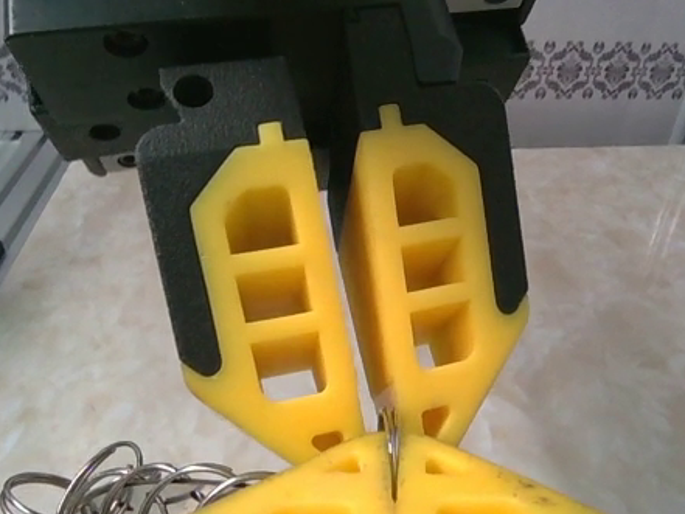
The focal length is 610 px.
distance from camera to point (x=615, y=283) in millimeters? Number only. 484
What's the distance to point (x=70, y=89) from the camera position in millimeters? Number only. 109
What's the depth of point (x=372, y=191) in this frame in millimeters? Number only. 99
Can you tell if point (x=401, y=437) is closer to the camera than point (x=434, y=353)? yes
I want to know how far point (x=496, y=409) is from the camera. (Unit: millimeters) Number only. 385
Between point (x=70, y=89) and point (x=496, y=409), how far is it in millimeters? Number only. 336
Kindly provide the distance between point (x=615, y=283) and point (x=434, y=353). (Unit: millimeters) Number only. 424
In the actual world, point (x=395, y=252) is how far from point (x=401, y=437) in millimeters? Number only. 29
